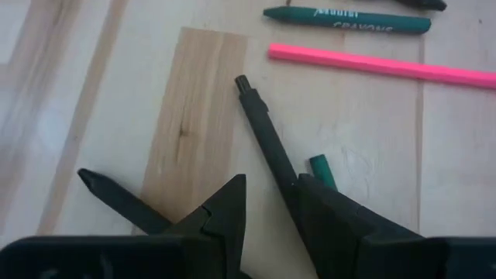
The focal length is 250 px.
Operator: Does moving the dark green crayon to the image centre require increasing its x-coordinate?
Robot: no
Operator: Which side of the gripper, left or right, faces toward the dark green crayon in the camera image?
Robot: right
